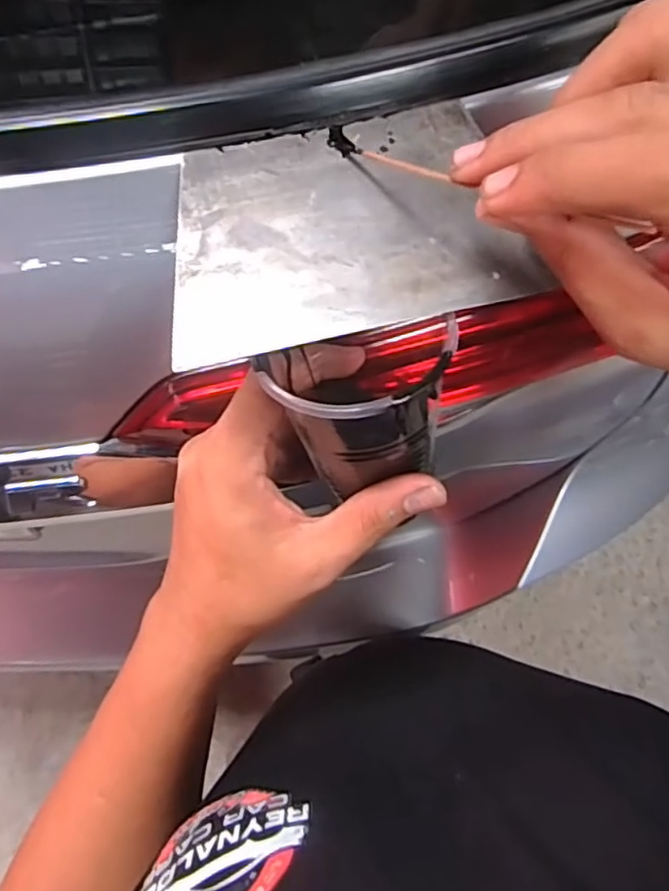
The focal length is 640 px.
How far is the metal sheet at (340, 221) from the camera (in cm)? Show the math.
Endpoints: (171, 368), (554, 281)
True span ≈ 14.5 cm
Apparent span = √((554 - 171)² + (368 - 281)²) = 393 px
Distance from the camera = focal length × true span / apparent span = 640 × 14.5 / 393 = 23.6 cm
